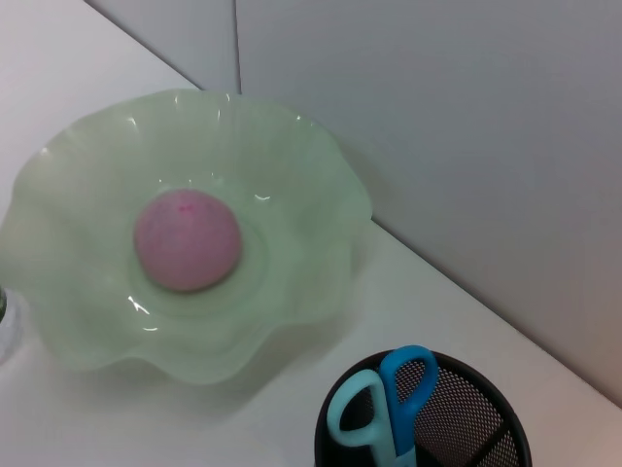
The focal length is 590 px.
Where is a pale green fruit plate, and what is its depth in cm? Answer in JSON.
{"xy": [321, 165], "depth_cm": 39.5}
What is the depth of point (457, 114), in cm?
31.8
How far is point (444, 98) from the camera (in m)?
0.318
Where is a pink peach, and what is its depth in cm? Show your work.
Pixel: (186, 240)
Endpoints: (138, 256), (237, 223)
Span in pixels = sqrt((237 - 138)^2 + (256 - 223)^2) = 104 px
Real span: about 6.3 cm
Distance = focal length * real span / span in pixels = 590 * 6.3 / 104 = 35.7 cm
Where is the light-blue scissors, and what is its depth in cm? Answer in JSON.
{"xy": [394, 399], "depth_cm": 23.8}
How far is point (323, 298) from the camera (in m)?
0.339
